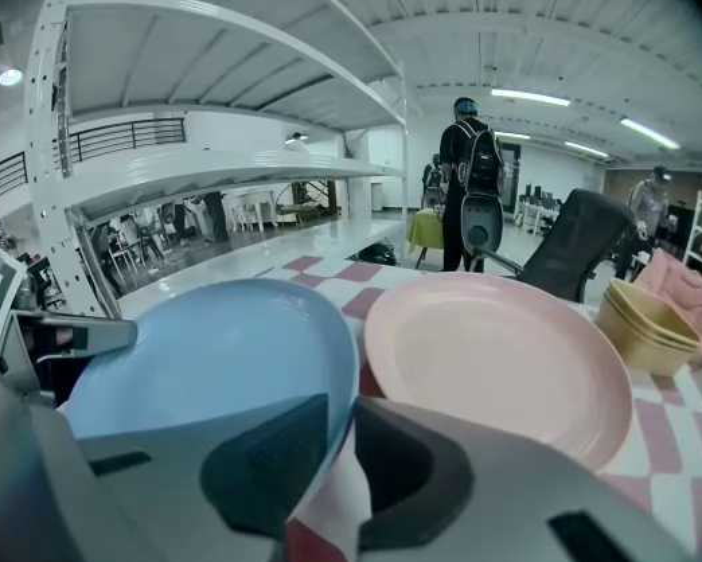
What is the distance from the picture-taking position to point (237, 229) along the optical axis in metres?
3.975

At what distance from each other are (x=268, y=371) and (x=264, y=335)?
35 millimetres

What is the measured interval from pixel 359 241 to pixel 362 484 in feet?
3.536

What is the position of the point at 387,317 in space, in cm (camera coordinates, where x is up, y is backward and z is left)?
(-3.5, -19.2, -3.6)

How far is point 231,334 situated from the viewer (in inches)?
6.81

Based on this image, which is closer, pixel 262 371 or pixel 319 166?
pixel 262 371

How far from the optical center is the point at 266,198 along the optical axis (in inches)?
137.41

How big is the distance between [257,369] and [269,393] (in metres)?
0.024

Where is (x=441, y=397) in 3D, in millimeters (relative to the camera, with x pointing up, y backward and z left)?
(-87, -134, -71)

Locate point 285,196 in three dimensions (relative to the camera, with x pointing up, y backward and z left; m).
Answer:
(1.590, -3.583, 1.200)

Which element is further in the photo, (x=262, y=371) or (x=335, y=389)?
(x=262, y=371)

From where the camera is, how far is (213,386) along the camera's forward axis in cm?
13.8

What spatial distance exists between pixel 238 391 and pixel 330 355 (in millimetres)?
84

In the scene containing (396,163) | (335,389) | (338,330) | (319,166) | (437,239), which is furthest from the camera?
(396,163)

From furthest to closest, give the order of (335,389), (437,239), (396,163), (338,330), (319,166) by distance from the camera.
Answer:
(396,163)
(437,239)
(319,166)
(338,330)
(335,389)

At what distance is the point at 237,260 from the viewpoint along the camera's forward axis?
0.872m

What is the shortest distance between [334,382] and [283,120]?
155.3cm

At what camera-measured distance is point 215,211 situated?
295.5 cm

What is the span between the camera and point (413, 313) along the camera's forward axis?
22.7cm

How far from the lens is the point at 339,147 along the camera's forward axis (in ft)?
5.650

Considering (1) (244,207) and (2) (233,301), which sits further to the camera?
(1) (244,207)

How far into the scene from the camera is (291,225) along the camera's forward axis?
3927 millimetres

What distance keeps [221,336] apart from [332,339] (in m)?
0.116
